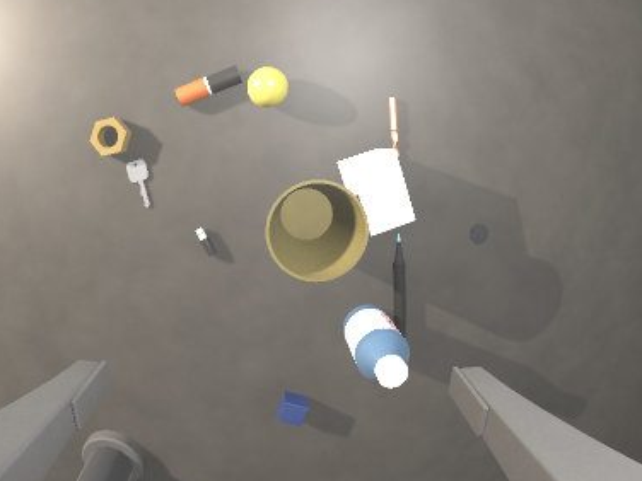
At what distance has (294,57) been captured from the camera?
1.495 ft

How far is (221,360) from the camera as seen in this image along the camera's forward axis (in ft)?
1.69

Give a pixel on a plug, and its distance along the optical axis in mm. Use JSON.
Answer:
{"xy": [205, 243], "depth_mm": 473}

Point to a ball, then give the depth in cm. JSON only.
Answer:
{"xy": [267, 87], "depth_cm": 41.9}

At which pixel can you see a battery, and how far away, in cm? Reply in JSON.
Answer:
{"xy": [209, 86], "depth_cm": 43.1}

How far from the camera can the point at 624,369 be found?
2.007 ft

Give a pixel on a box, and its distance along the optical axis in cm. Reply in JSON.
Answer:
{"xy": [378, 188], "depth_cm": 42.4}

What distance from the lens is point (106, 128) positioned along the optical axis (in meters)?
0.44

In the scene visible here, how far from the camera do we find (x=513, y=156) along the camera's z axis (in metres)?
0.51

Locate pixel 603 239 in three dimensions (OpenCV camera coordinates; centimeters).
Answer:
(40.7, 0.8, 55.3)

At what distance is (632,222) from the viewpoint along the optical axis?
556 mm

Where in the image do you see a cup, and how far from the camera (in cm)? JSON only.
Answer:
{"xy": [316, 231], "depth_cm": 49.4}

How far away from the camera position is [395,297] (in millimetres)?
514

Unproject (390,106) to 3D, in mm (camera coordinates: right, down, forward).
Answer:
(78, -147, 474)

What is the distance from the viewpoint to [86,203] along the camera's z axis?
0.46 meters

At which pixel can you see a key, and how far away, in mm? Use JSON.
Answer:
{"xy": [139, 176], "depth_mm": 458}
